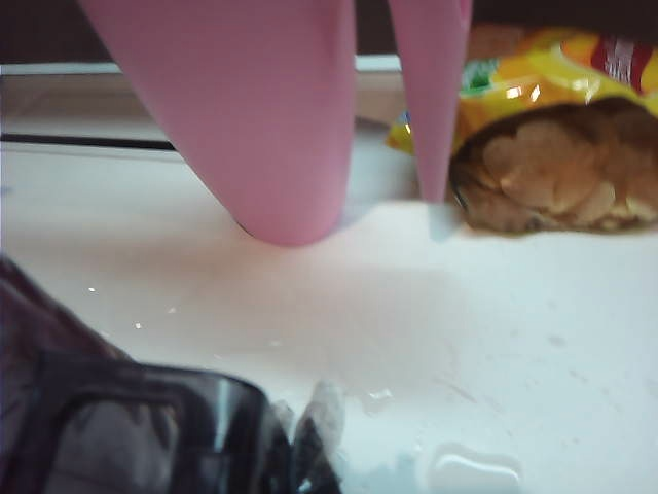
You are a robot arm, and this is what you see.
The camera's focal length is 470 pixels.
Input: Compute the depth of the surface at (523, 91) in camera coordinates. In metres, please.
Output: 0.297 meters
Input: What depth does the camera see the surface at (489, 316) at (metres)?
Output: 0.276 meters
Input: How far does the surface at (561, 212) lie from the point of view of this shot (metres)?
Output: 0.308 meters
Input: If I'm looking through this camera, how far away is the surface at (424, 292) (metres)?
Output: 0.296 meters
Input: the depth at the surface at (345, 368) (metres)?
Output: 0.271 meters
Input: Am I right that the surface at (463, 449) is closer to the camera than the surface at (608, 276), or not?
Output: yes
